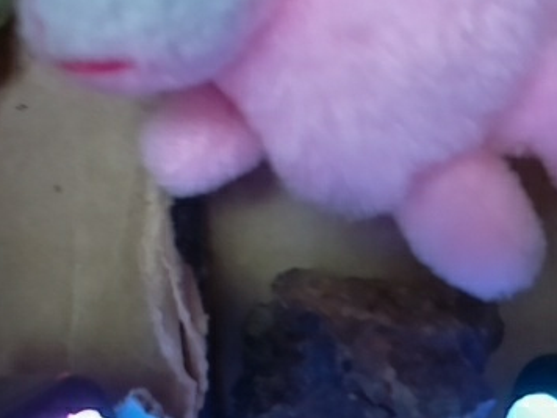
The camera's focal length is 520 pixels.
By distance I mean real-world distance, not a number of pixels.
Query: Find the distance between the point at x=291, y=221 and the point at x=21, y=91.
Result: 4.8 centimetres
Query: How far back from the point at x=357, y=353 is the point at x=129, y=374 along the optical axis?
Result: 2.7 centimetres
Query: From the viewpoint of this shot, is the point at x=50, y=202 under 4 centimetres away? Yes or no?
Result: no
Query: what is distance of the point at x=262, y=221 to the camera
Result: 7.8 centimetres
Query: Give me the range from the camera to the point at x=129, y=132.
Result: 8.0 centimetres
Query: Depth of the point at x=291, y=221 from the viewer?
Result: 7.7 centimetres
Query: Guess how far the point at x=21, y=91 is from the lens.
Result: 8.2 centimetres
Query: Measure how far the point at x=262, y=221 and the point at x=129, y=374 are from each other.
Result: 3.4 centimetres
